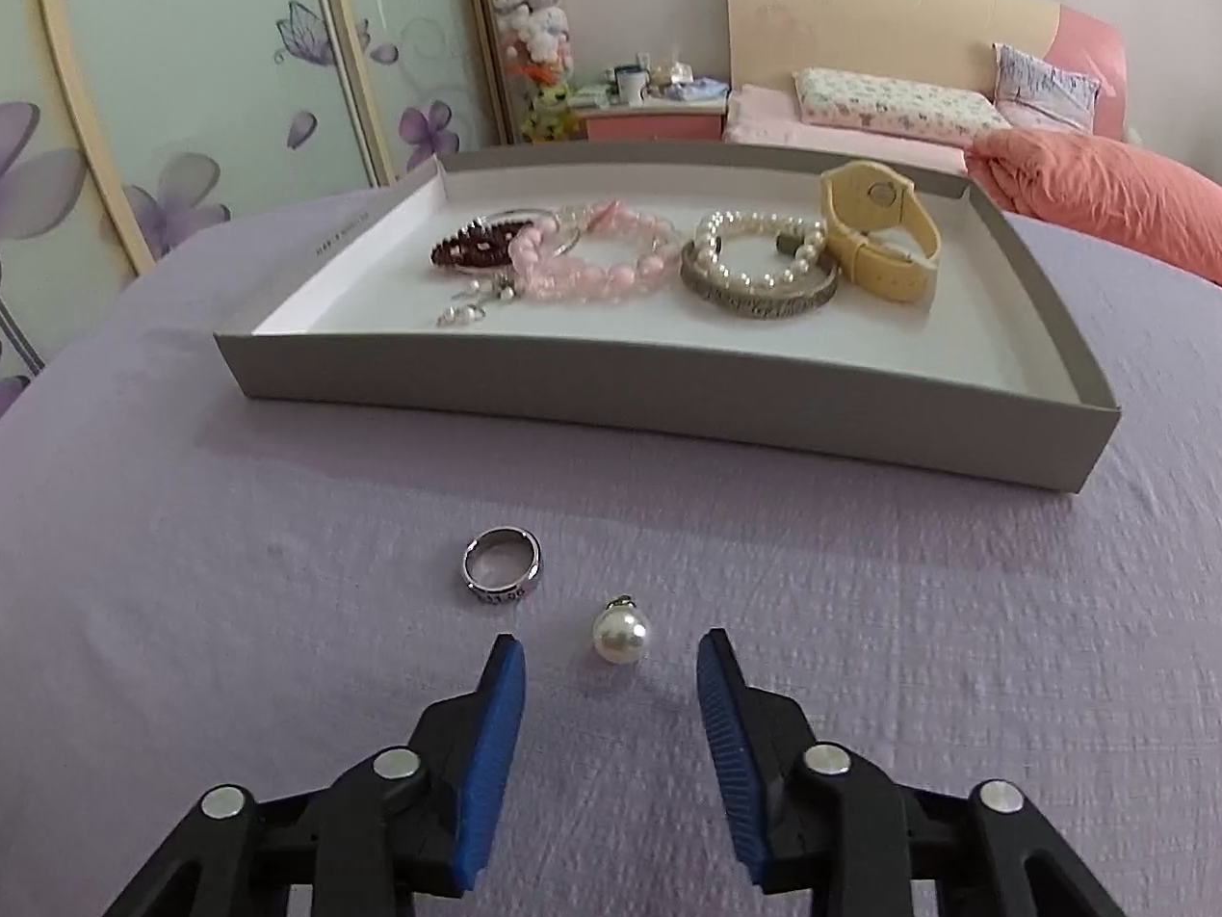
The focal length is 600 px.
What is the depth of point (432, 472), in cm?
18.2
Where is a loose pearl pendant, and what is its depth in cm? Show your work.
Location: (618, 631)
Edges: (603, 611), (639, 659)
Size in pixels = √((639 - 603)² + (659 - 611)²) = 60 px
Actual size ≈ 1.4 cm
Depth = focal length · actual size / size in pixels = 600 · 1.4 / 60 = 14.0 cm
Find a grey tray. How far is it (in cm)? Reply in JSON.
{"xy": [663, 399], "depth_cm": 16.7}
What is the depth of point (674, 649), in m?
0.136
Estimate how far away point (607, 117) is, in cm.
160.7
